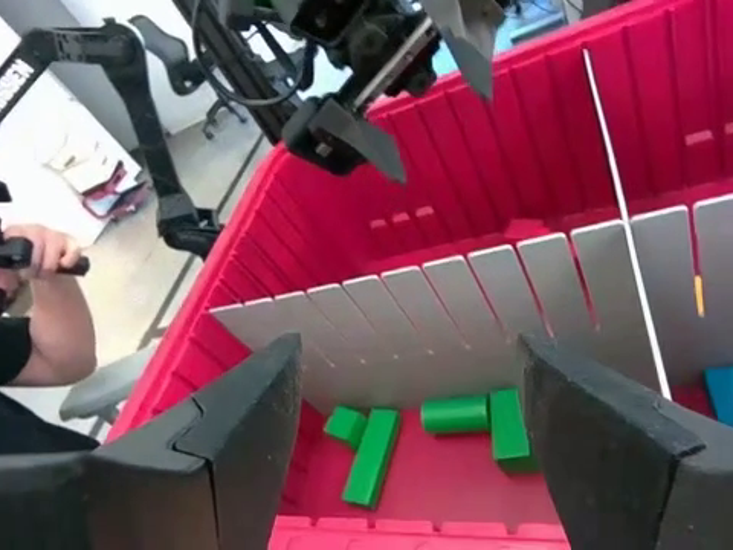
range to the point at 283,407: 0.085 meters
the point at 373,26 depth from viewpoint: 0.324 meters
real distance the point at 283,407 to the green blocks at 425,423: 0.357 meters
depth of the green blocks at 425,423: 0.420 meters
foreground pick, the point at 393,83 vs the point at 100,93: the point at 393,83
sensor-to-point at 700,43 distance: 0.389 meters
